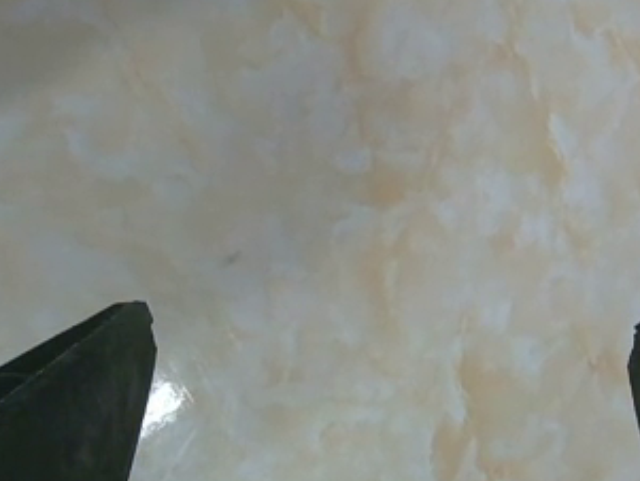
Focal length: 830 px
If I'm looking through this camera, how far away is the point at (81,292) (centimeters)? 21 centimeters.
What's the z-distance of the point at (524,196) from the camera (centimeters)? 27 centimeters.
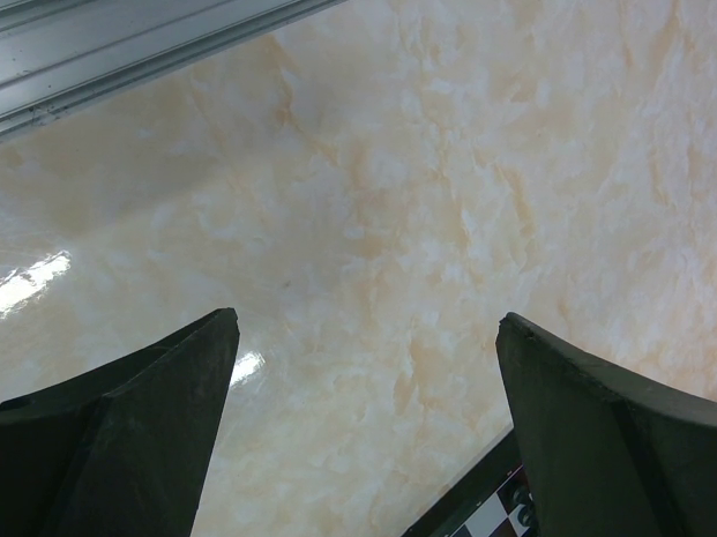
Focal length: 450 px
If I'm looking through this camera, how far away is the point at (29,68) (centimeters)? 17 centimeters.
What's the z-distance of the point at (658,402) from the camera (centimeters)? 8 centimeters.
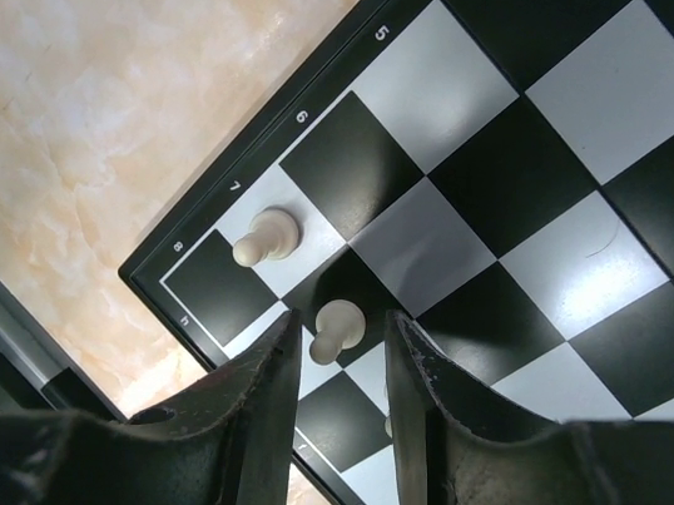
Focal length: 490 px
If I'm looking through this camera, how far away is the point at (24,387) (centimeters)? 23 centimeters.
What's the z-distance of the point at (662,26) from the camera (centimeters)? 11 centimeters.
